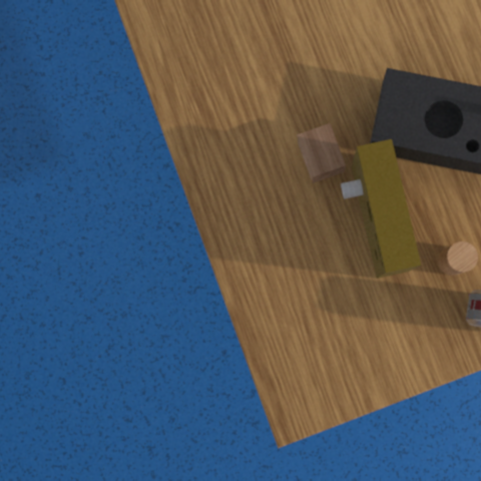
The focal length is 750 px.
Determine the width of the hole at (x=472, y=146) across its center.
1.4 centimetres
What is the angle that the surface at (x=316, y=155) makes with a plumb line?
90°
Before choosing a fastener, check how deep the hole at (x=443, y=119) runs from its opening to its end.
2.3 centimetres
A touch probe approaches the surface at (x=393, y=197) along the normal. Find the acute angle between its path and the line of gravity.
0°
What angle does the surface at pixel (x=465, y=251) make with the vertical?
90°
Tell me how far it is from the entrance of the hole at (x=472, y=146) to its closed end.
2.7 centimetres
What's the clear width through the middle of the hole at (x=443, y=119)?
4.0 centimetres
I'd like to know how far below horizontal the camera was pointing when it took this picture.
82°
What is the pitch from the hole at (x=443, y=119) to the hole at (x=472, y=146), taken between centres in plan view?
4.0 centimetres
